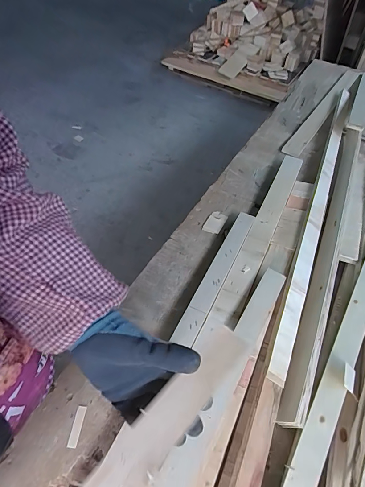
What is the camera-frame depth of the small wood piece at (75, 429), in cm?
44.8
